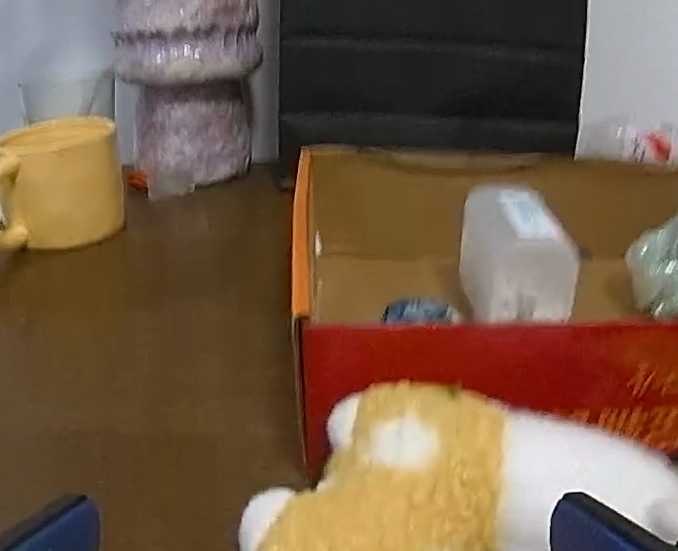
**closer to camera: the surface at (x=528, y=183) or the surface at (x=205, y=225)? Answer in a sentence.**
The closer one is the surface at (x=528, y=183).

**What's nearer the camera in this picture, the surface at (x=423, y=160) or the surface at (x=303, y=519)? Answer in a sentence.**
That would be the surface at (x=303, y=519).

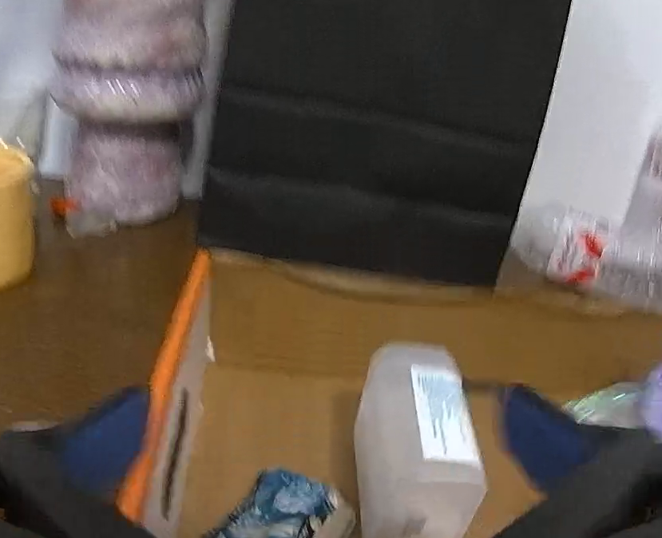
**closer to camera: the surface at (x=603, y=58) or the surface at (x=284, y=349)? Answer in a sentence.**
The closer one is the surface at (x=284, y=349).

**What's nearer the camera in this picture, the surface at (x=624, y=362) or the surface at (x=654, y=56)? Answer in a sentence.**
That would be the surface at (x=624, y=362).

